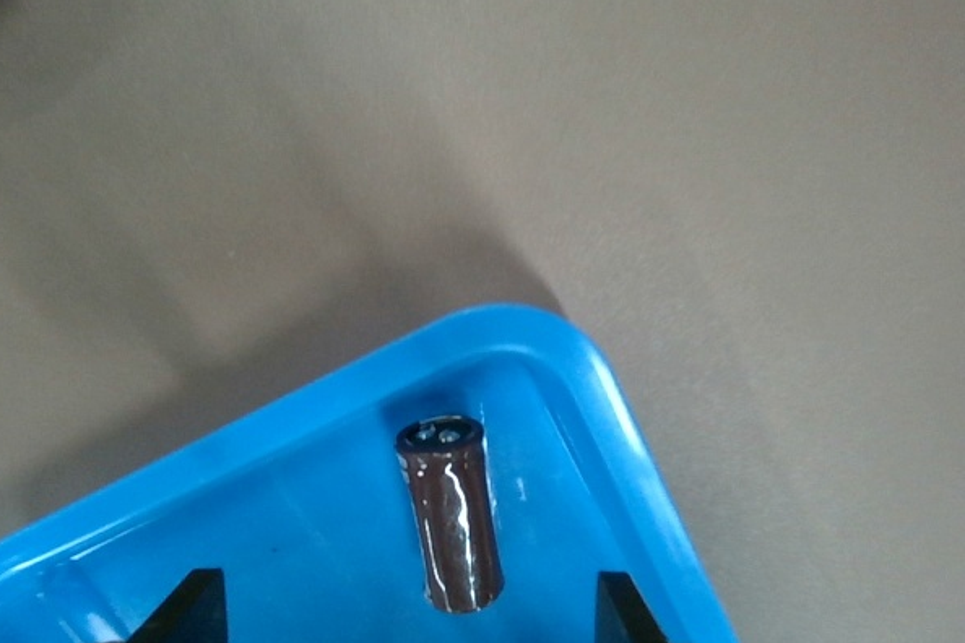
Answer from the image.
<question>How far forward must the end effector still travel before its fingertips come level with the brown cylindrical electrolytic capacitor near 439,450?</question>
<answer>3.7 cm.</answer>
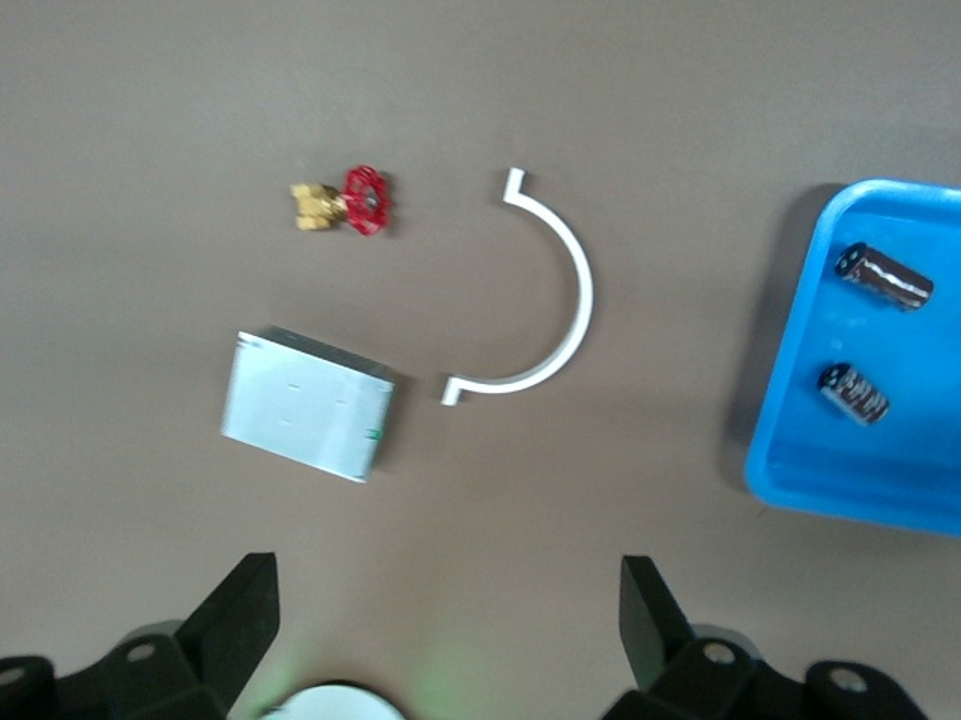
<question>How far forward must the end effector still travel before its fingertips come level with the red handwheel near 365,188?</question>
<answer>28.5 cm.</answer>
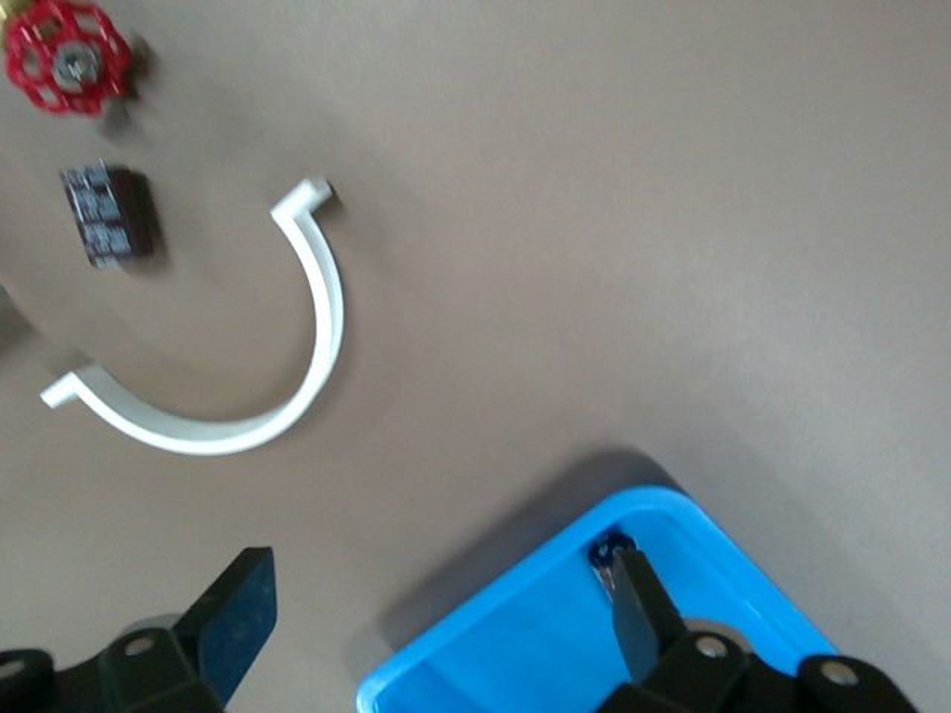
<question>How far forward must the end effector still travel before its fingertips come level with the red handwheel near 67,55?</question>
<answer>9.9 cm.</answer>
